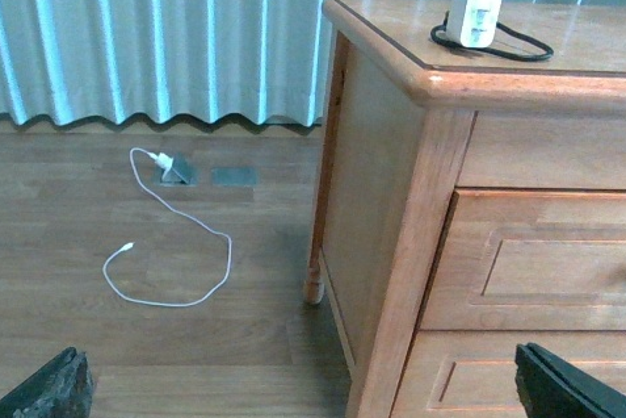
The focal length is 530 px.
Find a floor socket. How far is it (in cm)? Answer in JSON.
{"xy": [234, 175], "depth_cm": 147.4}
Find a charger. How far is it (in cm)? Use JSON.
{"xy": [474, 17], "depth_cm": 38.1}
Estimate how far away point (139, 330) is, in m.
0.913
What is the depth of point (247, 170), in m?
1.503
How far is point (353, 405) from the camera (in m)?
0.604
